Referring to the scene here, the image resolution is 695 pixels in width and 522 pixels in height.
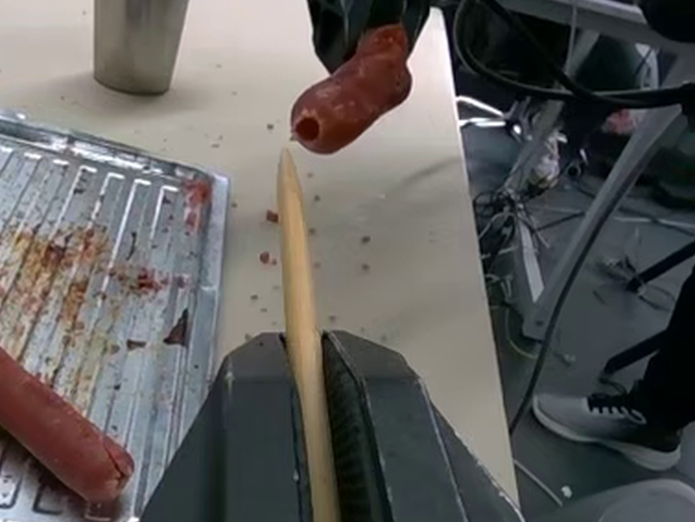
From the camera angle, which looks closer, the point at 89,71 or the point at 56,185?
the point at 56,185

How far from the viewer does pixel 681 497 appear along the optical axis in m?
0.414

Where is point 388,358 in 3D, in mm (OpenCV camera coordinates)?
(5, 12, 86)

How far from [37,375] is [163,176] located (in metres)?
0.149

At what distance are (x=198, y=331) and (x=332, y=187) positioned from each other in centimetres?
16.2

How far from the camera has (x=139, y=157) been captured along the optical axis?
340 mm

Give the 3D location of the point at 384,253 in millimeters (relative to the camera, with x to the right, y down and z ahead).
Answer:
(16, -3, 339)

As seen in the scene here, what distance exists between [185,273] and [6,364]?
0.095 meters

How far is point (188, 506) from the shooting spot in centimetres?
6.4

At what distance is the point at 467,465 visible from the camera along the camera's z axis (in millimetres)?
71

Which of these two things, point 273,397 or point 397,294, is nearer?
point 273,397

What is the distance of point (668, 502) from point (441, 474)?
40.0 centimetres

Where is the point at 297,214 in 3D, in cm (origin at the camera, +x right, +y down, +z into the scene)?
(-1.0, -0.9, 14.2)

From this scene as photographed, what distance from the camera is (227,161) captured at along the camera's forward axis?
0.384 metres

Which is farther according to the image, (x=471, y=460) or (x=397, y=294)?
(x=397, y=294)

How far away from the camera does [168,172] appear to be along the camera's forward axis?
1.128ft

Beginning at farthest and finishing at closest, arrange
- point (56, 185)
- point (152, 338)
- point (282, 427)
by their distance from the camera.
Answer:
point (56, 185), point (152, 338), point (282, 427)

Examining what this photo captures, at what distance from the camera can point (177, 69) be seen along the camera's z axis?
48.4 centimetres

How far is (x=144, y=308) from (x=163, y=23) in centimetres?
22.5

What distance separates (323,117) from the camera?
198 millimetres

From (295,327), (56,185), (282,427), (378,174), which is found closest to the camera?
(282,427)

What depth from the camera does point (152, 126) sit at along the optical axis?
0.396 metres

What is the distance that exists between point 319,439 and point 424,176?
361 millimetres
